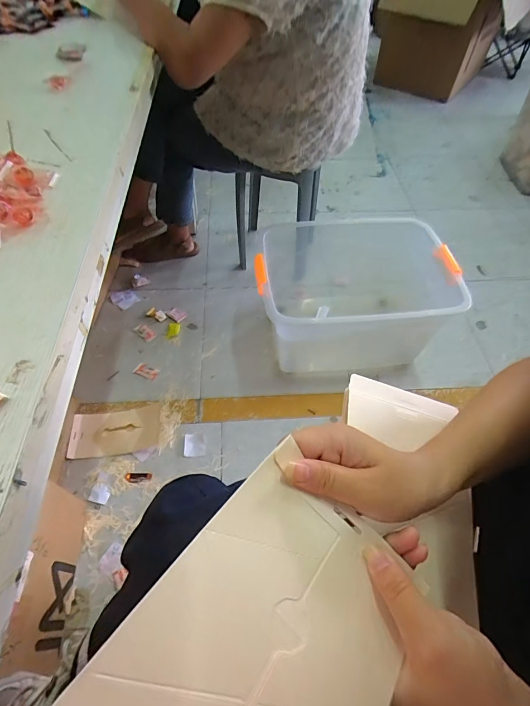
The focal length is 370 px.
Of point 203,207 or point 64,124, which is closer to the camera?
point 64,124

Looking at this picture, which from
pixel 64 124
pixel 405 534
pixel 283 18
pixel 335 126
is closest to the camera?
pixel 405 534

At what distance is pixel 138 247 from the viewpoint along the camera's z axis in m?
1.491

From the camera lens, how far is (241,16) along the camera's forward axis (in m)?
0.671

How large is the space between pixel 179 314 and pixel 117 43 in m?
0.703

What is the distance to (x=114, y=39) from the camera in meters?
0.732

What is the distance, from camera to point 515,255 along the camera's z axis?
1.470 meters

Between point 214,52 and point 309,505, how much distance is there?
3.178 ft

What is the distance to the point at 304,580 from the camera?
8.01 inches

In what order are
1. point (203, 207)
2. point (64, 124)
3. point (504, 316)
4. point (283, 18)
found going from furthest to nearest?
point (203, 207) → point (504, 316) → point (283, 18) → point (64, 124)

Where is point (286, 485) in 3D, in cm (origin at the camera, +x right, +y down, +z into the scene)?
(1.3, 8.0, 22.4)

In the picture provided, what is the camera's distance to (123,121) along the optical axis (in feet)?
1.738

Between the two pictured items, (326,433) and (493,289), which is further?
(493,289)

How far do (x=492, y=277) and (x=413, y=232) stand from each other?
1.661 feet

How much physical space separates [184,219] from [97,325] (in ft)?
1.552

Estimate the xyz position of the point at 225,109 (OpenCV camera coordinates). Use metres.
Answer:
(-0.097, -0.599, 0.919)

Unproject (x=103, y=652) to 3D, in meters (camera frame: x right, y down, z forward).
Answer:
(-0.065, 0.121, 0.151)

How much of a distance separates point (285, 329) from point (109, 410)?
1.850 feet

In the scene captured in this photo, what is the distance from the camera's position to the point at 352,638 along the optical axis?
0.200 m

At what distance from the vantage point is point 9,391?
0.273 meters

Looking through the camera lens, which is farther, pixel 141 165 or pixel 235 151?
pixel 141 165

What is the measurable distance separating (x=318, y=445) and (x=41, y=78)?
69.4cm

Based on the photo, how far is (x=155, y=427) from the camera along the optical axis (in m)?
1.019
